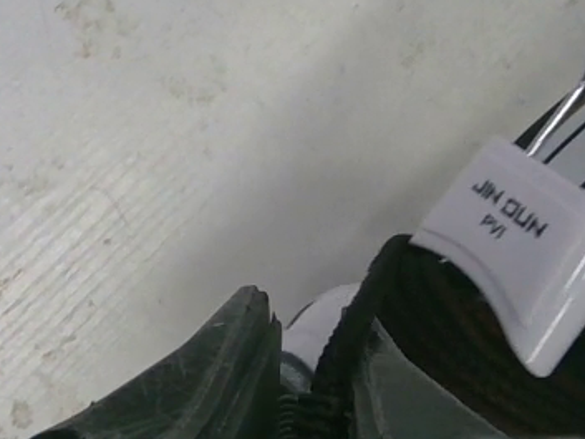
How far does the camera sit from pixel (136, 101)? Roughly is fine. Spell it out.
Twenty-eight centimetres.
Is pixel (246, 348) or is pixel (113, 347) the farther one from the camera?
Pixel (113, 347).
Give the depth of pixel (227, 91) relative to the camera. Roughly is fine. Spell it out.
Twenty-eight centimetres.
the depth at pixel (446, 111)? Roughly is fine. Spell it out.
Thirty centimetres.
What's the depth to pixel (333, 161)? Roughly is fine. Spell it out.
Twenty-nine centimetres.
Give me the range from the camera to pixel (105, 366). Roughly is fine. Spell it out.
Twenty-seven centimetres.
